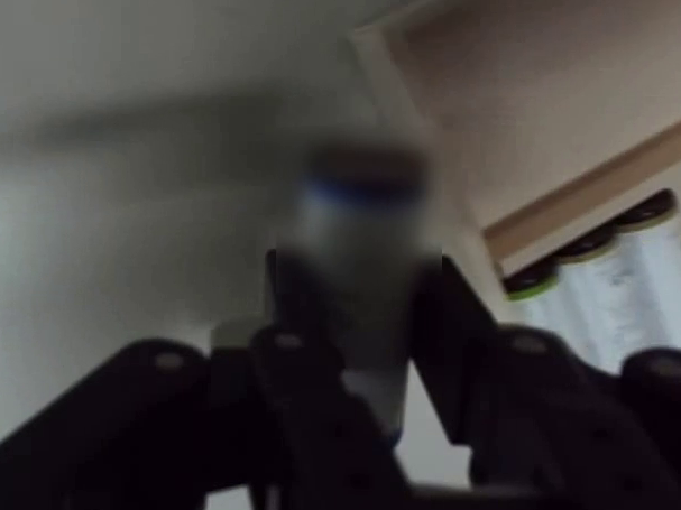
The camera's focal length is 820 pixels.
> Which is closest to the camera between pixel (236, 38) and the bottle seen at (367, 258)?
The bottle seen at (367, 258).
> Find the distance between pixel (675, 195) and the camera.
Around 31.4 centimeters.
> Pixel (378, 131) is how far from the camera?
Around 28.0 centimeters.
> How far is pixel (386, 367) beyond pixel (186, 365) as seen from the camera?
Around 5.2 centimeters.
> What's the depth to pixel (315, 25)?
Around 26.5 centimeters.
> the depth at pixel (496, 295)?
Around 28.8 centimeters.
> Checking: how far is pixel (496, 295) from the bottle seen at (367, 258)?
Around 13.4 centimeters.
